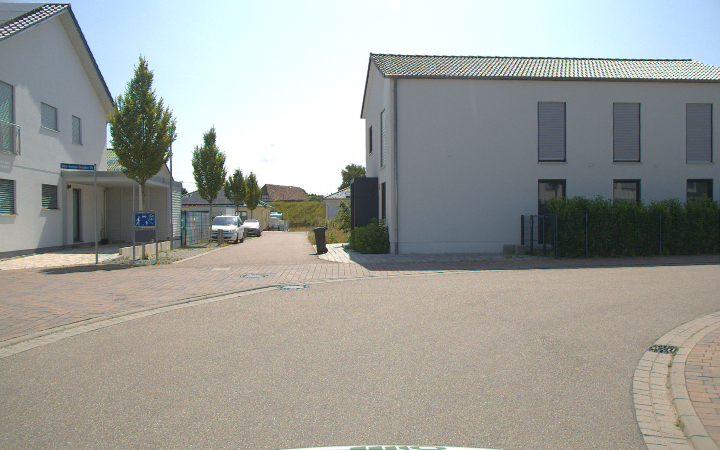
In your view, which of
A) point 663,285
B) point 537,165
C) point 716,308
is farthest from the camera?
point 537,165

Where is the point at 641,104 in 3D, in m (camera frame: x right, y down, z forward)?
(10.15, -4.11, 22.31)

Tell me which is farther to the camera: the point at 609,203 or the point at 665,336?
the point at 609,203

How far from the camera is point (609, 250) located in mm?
19525

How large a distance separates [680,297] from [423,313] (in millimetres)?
5345

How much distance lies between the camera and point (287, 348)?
7.13m

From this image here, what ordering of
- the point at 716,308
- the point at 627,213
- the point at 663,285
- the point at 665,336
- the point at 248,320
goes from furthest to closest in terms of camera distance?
the point at 627,213
the point at 663,285
the point at 716,308
the point at 248,320
the point at 665,336

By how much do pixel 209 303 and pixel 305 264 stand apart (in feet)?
23.0

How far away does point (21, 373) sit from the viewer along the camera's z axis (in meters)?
5.80

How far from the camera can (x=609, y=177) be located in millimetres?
22215

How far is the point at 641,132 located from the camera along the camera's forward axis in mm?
22334

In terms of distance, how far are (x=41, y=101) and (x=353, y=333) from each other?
1928 centimetres

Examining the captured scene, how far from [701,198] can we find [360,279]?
42.9 feet

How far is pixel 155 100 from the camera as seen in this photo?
66.3ft

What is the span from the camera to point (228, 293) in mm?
12013

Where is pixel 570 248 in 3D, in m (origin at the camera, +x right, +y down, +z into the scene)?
(6.50, 0.80, 19.19)

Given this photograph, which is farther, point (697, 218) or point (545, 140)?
point (545, 140)

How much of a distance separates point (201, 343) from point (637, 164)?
63.9 ft

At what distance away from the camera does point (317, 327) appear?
8.49 metres

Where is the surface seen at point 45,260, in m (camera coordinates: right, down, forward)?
(-10.59, 1.21, 20.01)

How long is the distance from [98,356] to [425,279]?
8.92 metres

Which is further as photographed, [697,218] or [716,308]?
[697,218]

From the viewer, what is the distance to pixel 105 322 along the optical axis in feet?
28.5
